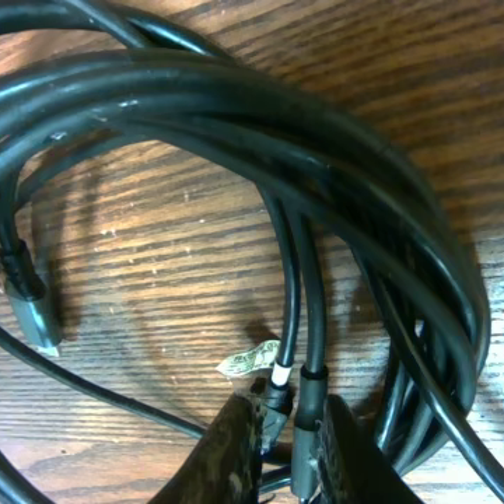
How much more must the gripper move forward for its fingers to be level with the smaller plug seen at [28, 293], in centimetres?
The fingertips would draw even with the smaller plug seen at [28, 293] after a forward move of 3.4cm.
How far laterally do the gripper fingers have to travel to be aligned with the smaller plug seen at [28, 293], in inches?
The left/right gap between the gripper fingers and the smaller plug seen at [28, 293] measures 2.9in to the left.
